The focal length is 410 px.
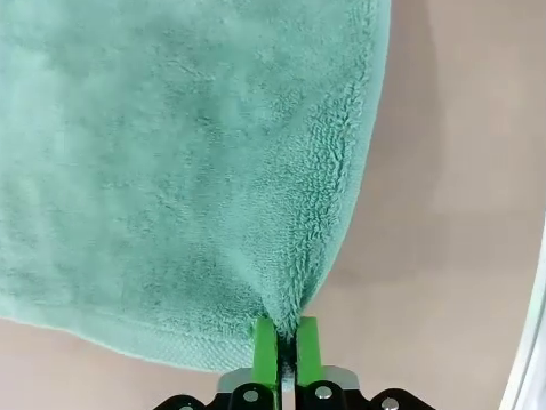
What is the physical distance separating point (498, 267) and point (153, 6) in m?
0.23

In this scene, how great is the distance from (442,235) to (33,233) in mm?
229

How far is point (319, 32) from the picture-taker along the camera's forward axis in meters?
0.16

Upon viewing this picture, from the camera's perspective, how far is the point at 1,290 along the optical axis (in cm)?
22.3

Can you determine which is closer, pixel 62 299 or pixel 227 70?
pixel 227 70

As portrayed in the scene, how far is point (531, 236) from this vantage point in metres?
0.21

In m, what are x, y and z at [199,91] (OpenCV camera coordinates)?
(-0.034, -0.052, 0.182)

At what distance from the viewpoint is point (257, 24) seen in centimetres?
17.0

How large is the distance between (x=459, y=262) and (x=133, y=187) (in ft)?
0.59

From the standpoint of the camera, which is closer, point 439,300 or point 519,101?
point 519,101

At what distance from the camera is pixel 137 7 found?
0.18 m

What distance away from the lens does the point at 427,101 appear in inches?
7.58

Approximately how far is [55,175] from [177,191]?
72 millimetres

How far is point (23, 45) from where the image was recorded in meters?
0.18

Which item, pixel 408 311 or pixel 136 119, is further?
pixel 408 311

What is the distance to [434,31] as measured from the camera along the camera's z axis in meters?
0.18

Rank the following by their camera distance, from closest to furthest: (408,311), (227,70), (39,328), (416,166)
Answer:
(227,70) < (416,166) < (408,311) < (39,328)

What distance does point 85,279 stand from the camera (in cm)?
21.4

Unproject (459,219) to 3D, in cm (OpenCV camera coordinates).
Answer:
(10.0, 0.7, 20.8)

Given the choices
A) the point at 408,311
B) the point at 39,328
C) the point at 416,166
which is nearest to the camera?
the point at 416,166

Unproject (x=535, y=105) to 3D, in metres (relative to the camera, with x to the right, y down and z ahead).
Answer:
(0.139, -0.056, 0.187)

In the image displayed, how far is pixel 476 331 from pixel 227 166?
17.8 centimetres

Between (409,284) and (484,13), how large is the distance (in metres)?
0.15
